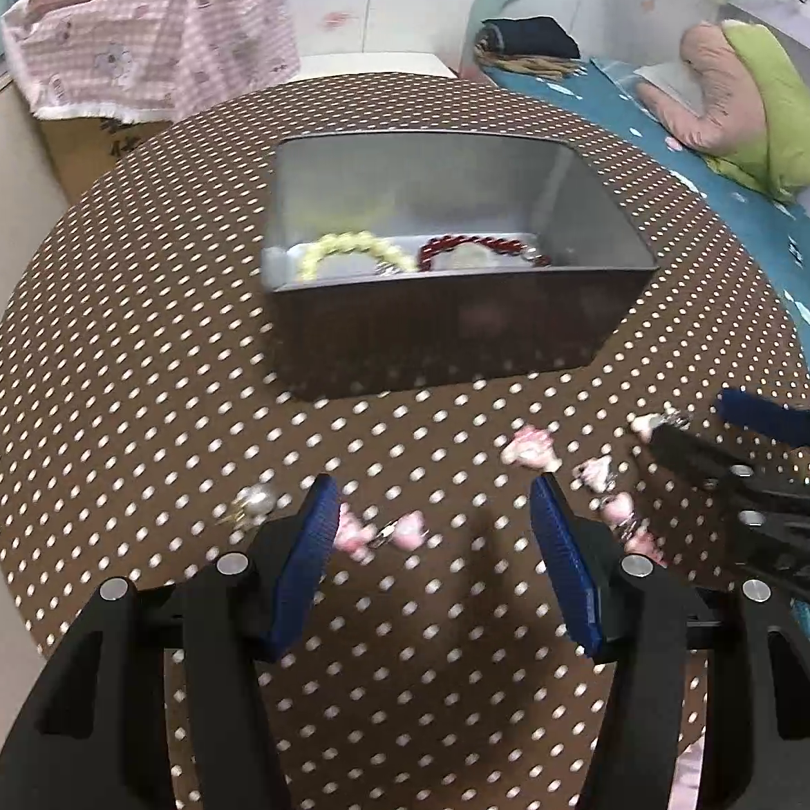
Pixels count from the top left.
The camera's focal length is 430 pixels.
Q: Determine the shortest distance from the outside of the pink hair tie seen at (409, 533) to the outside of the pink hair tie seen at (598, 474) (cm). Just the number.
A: 6.7
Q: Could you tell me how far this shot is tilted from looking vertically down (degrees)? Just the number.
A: 27
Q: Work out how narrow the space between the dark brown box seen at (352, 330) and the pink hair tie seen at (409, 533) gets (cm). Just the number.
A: 5.2
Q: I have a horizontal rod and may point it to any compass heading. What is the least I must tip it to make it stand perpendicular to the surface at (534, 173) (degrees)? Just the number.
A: 1
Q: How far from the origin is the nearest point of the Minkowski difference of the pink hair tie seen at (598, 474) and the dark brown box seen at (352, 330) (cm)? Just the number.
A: 4.5
